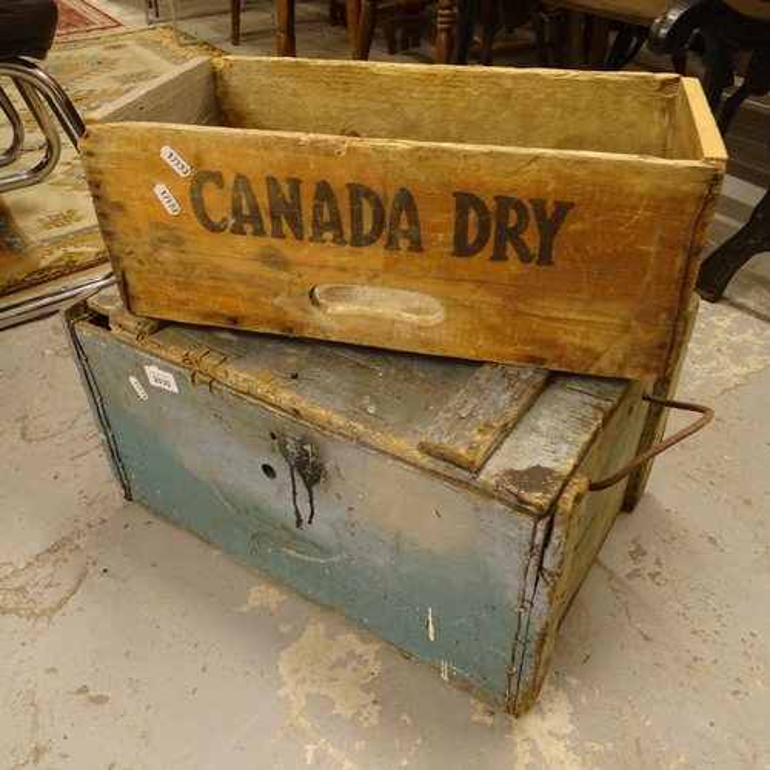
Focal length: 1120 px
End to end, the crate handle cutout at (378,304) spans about 112 mm.
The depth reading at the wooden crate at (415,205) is 744 mm.
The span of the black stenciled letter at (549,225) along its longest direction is 42 mm.
